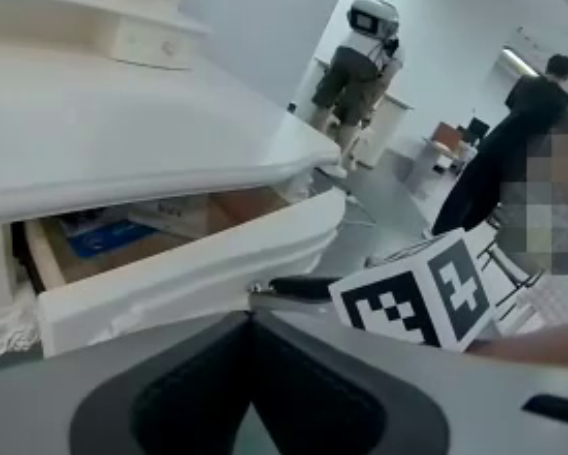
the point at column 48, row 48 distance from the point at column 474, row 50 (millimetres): 4256
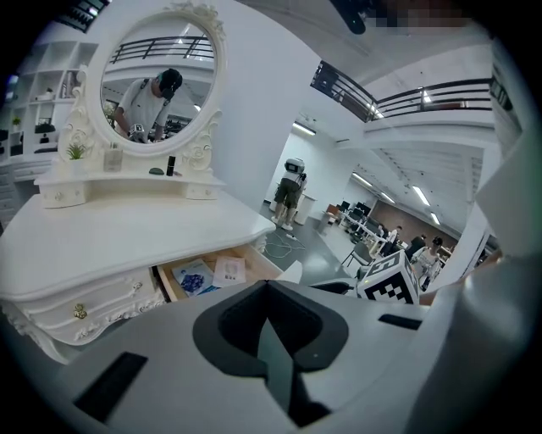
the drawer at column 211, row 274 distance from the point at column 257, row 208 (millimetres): 697
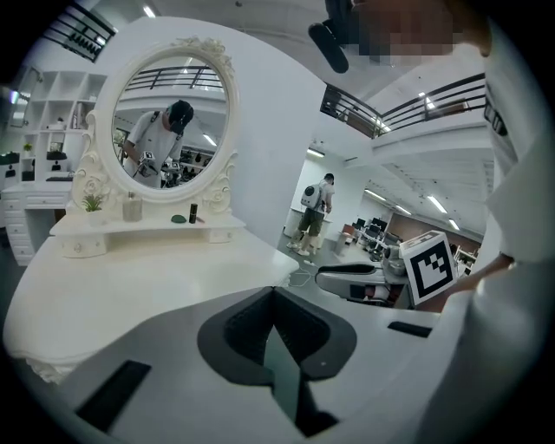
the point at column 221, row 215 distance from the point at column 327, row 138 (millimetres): 2909
